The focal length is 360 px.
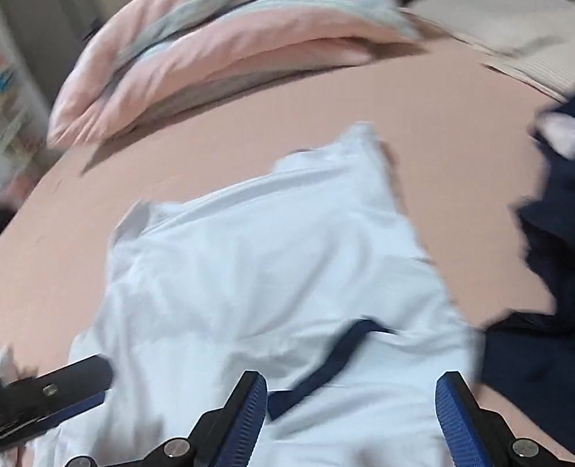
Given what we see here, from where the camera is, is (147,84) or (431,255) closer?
(431,255)

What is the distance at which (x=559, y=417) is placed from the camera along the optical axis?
0.418ft

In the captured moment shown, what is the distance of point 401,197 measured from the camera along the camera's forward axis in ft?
1.084

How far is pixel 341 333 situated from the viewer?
20.9 cm

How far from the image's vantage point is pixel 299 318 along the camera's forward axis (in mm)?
261

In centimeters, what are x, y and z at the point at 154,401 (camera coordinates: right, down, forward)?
(-11.5, 13.0, 25.4)

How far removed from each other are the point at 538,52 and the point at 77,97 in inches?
40.23

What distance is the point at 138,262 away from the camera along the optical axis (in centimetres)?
39.4

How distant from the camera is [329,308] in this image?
10.12 inches

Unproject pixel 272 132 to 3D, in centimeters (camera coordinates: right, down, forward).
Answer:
(-2.8, -15.9, 54.6)

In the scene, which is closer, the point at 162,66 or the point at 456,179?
the point at 456,179

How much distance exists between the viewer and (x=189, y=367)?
24.9 centimetres

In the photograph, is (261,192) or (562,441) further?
(261,192)

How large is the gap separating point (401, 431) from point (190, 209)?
0.346 meters

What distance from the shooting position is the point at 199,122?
743 millimetres

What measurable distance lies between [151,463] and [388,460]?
0.135 meters

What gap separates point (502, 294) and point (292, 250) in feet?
0.597

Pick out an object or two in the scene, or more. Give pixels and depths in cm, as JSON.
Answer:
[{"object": "navy-edged sleeve", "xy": [344, 352], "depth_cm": 20.0}]
